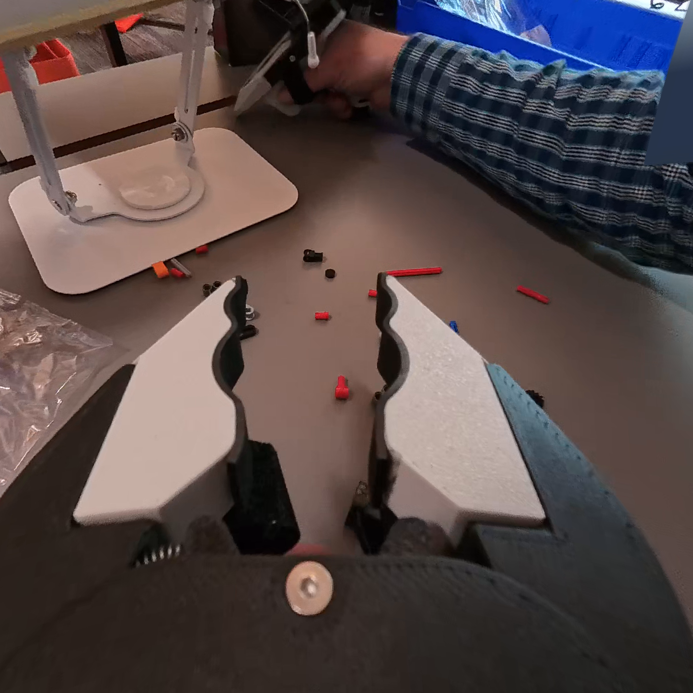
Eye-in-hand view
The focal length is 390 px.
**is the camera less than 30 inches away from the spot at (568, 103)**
Yes

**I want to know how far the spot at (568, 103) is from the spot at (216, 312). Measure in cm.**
33.5 centimeters

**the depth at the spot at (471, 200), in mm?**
383 millimeters

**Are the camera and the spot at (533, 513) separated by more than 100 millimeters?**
No

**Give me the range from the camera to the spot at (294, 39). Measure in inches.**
13.9 inches

